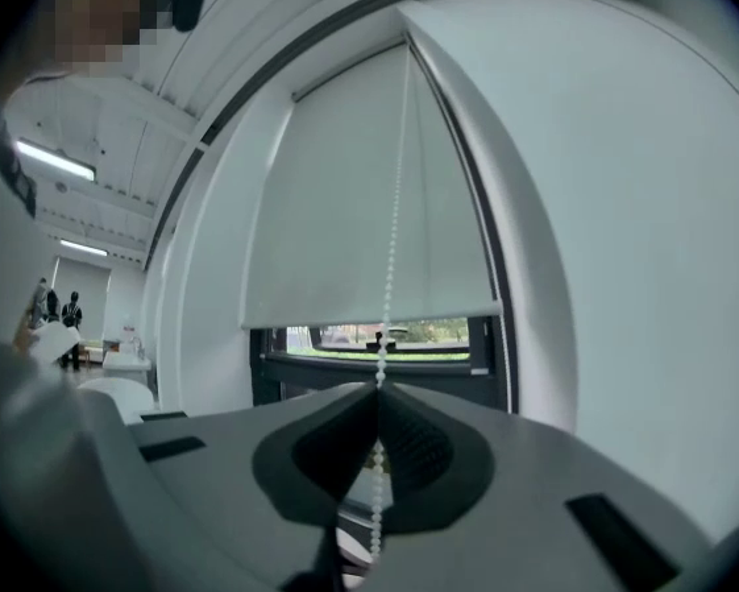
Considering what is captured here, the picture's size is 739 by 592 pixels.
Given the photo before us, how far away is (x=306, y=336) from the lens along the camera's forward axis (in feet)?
2.83

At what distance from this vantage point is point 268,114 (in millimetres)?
726

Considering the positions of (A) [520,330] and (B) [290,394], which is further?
(B) [290,394]

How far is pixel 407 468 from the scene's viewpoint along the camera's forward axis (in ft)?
0.25

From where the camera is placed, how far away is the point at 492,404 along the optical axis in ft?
1.04

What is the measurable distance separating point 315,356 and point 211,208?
24.21 inches

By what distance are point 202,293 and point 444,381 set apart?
725 millimetres

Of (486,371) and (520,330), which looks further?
(486,371)

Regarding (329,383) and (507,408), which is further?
(329,383)

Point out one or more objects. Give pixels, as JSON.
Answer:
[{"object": "chain", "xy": [390, 266]}]

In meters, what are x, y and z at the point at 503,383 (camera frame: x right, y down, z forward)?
(0.219, 0.147, 0.273)

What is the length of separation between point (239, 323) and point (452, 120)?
91.3cm

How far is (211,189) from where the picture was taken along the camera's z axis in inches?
21.74

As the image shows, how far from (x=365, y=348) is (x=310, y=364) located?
9.94 inches

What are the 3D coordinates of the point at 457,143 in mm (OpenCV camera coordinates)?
(211, -373, 377)

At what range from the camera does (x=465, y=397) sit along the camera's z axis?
345mm

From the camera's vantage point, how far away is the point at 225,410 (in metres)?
0.54

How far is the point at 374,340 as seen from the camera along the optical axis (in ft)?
2.40
